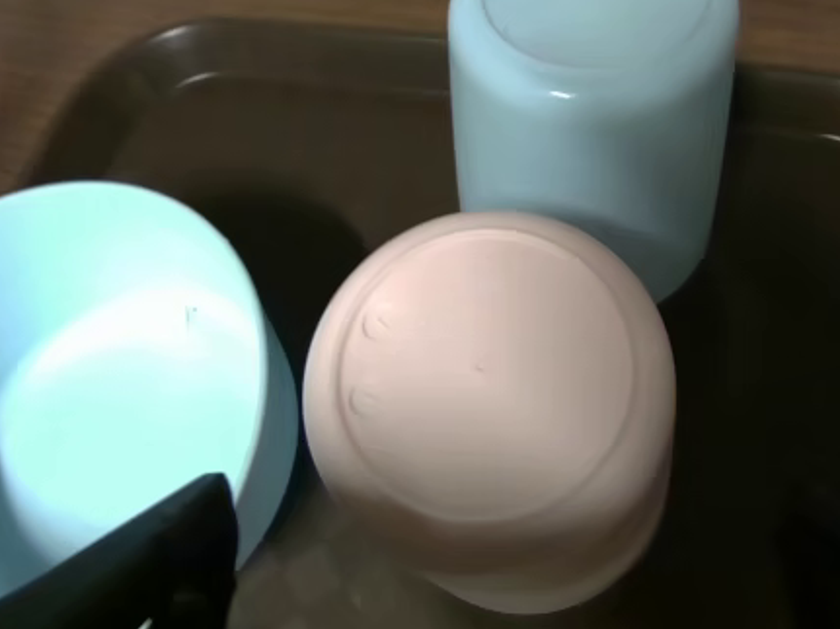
**does the tool need to go right to center on the black tray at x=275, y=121
True or false?**
false

**Estimate how far from the lens the black tray is. I need it in millimeters. Answer in a sentence.**
In camera coordinates, the black tray has a depth of 223 millimeters.

**In the gripper frame, how far must I translate up or down so I'm aligned with the black tray (millimeters)? Answer in a sentence.**
Seen from the wrist camera, the black tray sits off the gripper axis vertically, at 34 millimeters up.

